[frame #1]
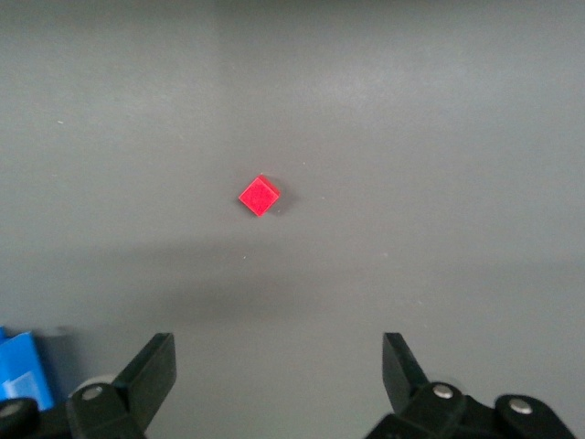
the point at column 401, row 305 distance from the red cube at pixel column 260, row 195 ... 24.6 cm
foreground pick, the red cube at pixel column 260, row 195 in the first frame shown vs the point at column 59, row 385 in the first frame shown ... The red cube at pixel column 260, row 195 in the first frame shown
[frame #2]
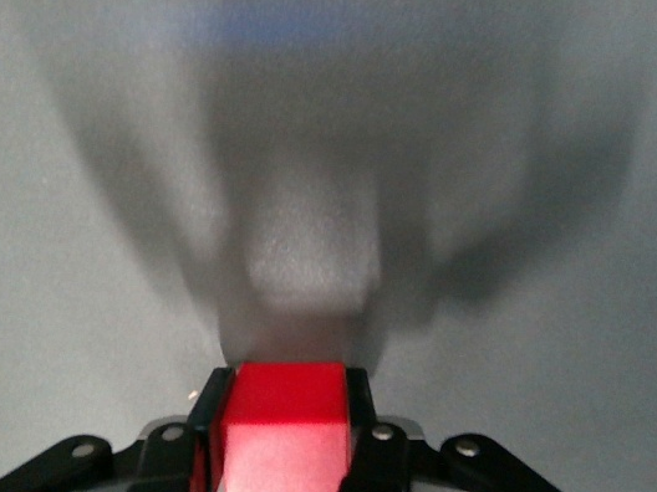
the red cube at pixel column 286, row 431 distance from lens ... 12.3 cm
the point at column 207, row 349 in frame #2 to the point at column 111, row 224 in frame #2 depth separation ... 2.5 cm
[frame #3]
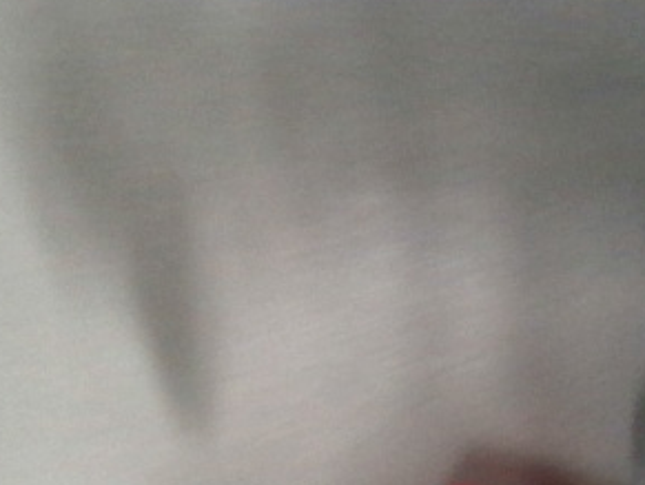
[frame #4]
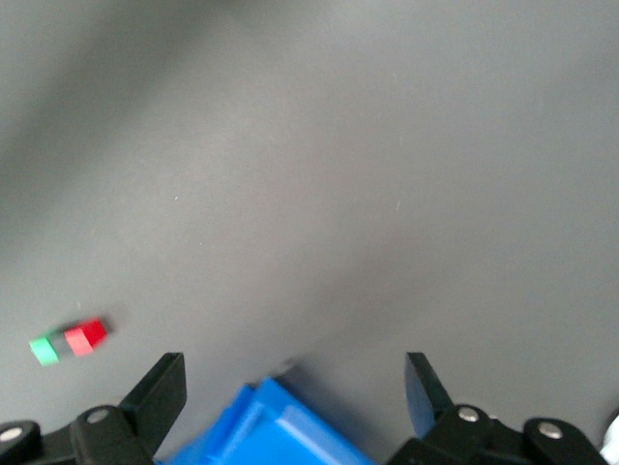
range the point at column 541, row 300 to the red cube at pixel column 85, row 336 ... 65.7 cm
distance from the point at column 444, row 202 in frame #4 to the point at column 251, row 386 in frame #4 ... 40.1 cm
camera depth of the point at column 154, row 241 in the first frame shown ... 47.2 cm
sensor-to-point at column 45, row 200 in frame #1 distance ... 46.3 cm
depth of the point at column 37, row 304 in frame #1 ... 49.3 cm
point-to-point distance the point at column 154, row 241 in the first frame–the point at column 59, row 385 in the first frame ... 27.3 cm
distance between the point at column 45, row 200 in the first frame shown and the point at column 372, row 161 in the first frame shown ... 43.1 cm
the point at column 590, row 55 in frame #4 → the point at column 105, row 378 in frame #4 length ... 80.4 cm
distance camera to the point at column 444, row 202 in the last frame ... 45.7 cm
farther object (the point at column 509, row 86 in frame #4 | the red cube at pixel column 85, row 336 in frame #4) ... The red cube at pixel column 85, row 336 in frame #4
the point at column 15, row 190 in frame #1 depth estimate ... 46.1 cm
